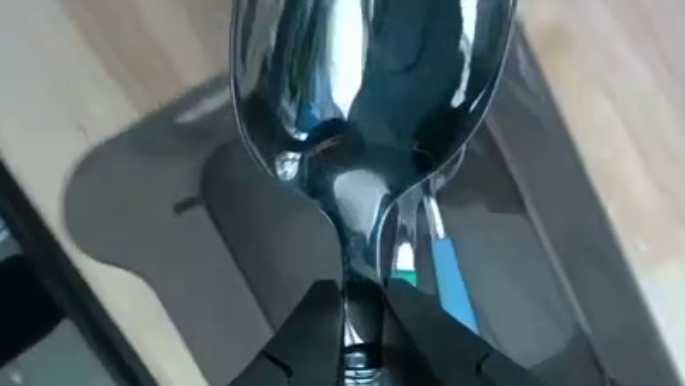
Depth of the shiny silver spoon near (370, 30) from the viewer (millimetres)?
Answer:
I'd estimate 102 mm.
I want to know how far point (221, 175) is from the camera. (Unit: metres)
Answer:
0.235 m.
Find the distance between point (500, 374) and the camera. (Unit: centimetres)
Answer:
Maybe 7.0 cm.
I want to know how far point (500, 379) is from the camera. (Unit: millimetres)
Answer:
The camera is 69 mm from point (500, 379).
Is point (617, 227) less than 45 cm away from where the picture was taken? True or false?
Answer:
true
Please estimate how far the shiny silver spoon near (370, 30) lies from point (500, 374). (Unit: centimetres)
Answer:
Estimated: 6.3 cm.
